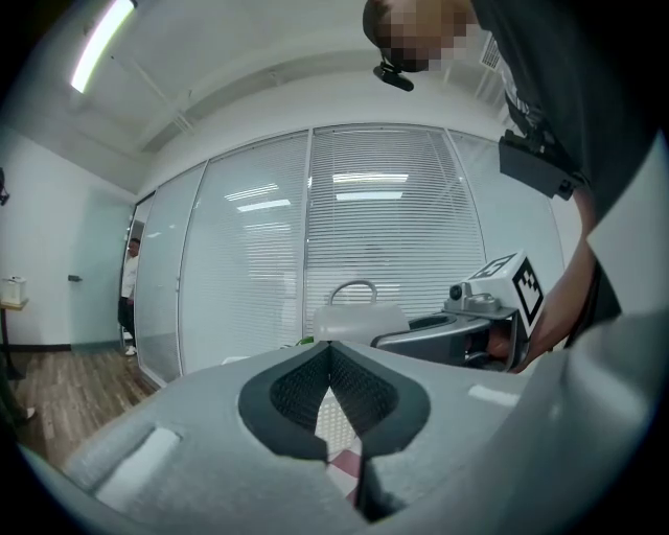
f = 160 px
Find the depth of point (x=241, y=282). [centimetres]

93.3 centimetres.

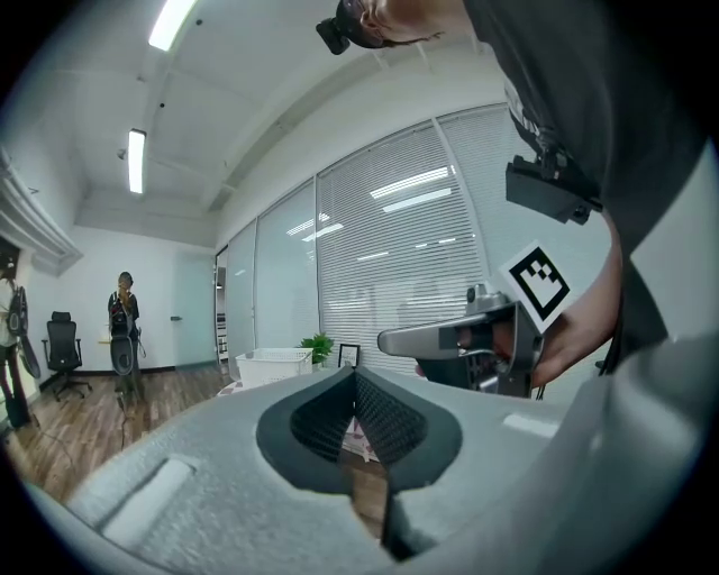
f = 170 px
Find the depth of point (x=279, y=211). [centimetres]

176.8 centimetres.

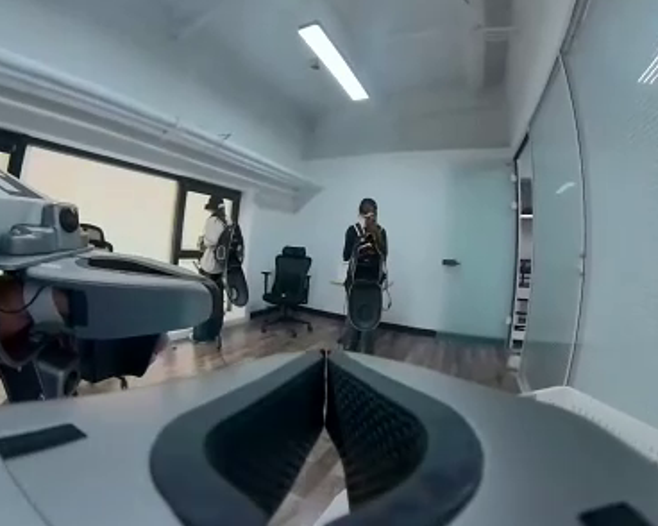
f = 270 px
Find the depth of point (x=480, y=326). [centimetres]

326.2 centimetres.

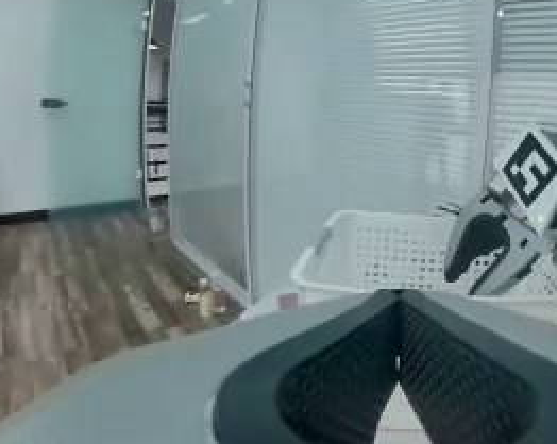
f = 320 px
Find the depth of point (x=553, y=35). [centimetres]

47.4 centimetres.

